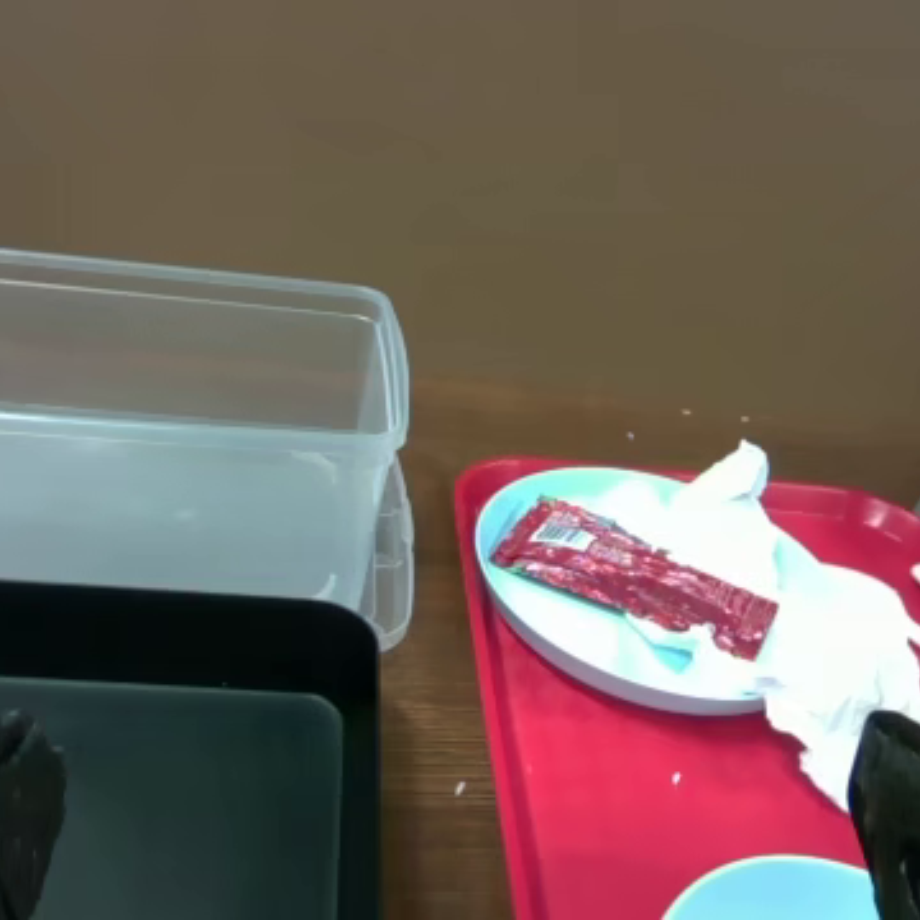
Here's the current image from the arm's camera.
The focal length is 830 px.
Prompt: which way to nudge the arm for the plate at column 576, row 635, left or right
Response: right

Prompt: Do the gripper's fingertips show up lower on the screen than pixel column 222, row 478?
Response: yes

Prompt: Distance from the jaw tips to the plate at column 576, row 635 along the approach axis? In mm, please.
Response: 239

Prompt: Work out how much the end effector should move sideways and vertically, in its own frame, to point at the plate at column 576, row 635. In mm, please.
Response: right 55 / down 168

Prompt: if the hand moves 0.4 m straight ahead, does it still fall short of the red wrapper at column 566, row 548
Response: no

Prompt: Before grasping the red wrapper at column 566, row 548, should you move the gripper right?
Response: yes

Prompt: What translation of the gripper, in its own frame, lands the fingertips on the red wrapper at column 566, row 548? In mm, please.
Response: right 55 / down 148 / forward 283

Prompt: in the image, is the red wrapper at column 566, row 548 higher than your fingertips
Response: yes

